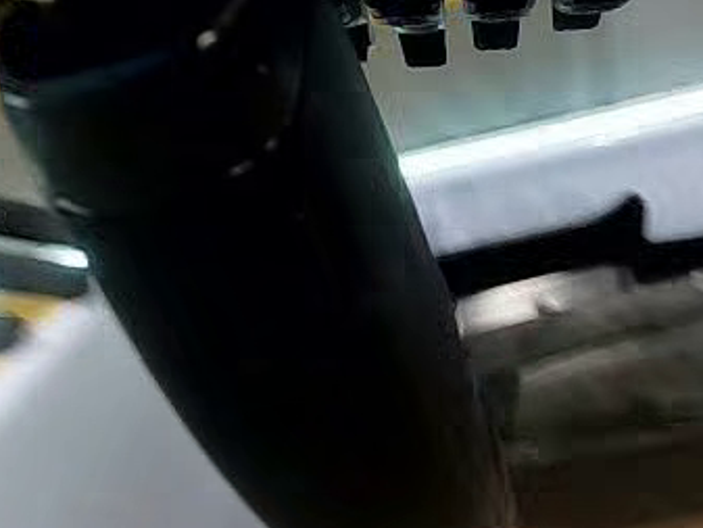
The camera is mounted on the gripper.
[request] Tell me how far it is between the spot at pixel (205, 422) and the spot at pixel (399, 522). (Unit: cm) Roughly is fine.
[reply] about 3 cm
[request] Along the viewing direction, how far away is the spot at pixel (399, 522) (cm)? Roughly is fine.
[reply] about 9 cm
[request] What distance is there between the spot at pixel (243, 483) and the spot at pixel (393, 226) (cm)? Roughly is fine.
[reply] about 4 cm
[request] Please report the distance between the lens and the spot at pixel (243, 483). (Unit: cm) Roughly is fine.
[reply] about 8 cm
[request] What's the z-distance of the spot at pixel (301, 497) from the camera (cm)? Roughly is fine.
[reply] about 8 cm
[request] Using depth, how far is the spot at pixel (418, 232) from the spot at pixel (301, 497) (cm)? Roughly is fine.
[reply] about 4 cm
